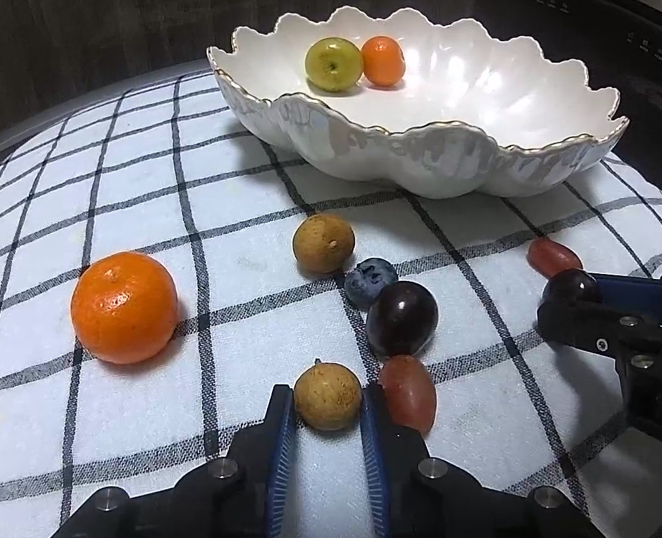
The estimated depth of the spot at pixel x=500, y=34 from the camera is 59.7 centimetres.
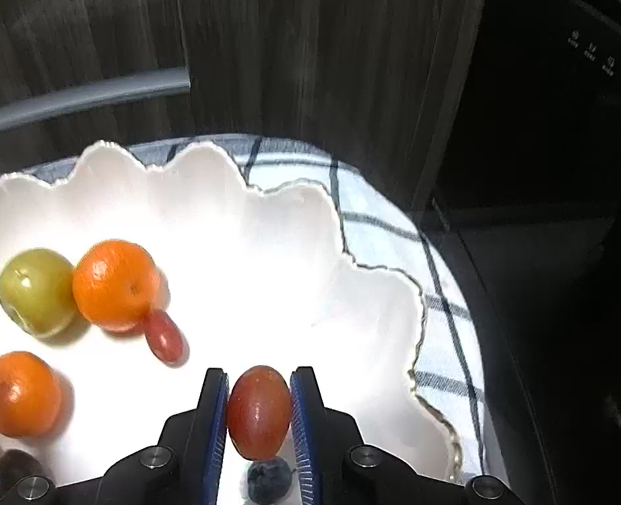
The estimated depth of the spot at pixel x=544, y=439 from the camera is 44.1 centimetres.
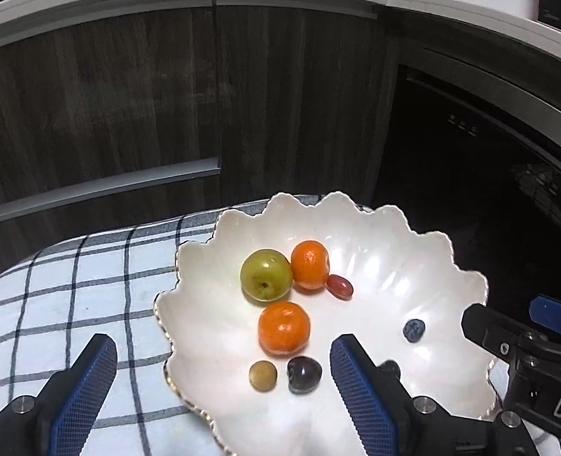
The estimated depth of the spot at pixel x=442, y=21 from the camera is 49.2 centimetres.
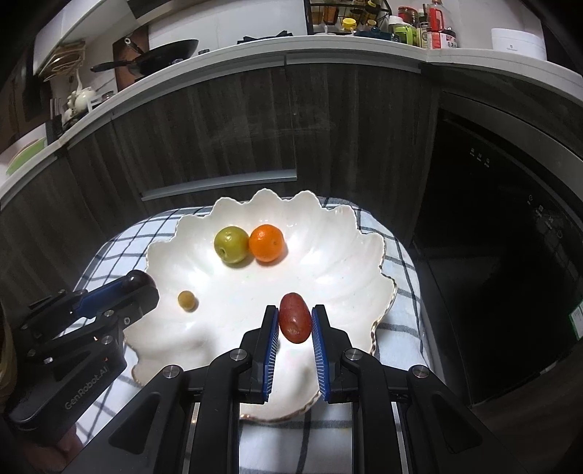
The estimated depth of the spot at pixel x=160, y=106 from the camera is 46.0 centimetres.
